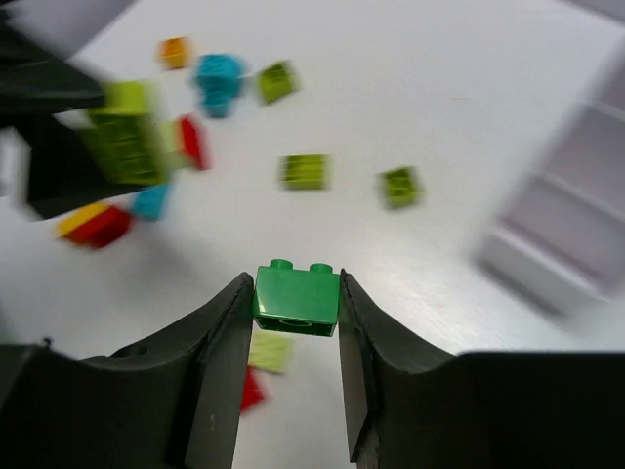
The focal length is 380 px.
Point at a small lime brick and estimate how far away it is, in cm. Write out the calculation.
Pixel: (402, 190)
Opposite edges: (396, 169), (407, 204)
Size in the image = sqrt((407 - 396)^2 + (204 - 169)^2) = 37 px
True size ≈ 3.6 cm
Distance from the camera = focal length * true size / size in the image = 380 * 3.6 / 37 = 37.0 cm
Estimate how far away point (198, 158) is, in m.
0.441
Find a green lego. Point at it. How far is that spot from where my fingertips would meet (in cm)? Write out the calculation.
Where the fingertips would meet: pixel (296, 283), depth ≈ 14.9 cm
Green lego: pixel (303, 170), depth ≈ 39.7 cm
Forward = object depth - fingertip depth = 39.7 - 14.9 = 24.8 cm
Right of the fingertips ≈ -0.4 cm
Down from the fingertips ≈ -8.9 cm
Straight-line distance = sqrt(forward^2 + right^2 + down^2) = sqrt(24.8^2 + (-0.4)^2 + (-8.9)^2) = 26.4 cm
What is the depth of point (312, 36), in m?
0.486
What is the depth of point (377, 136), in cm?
41.6
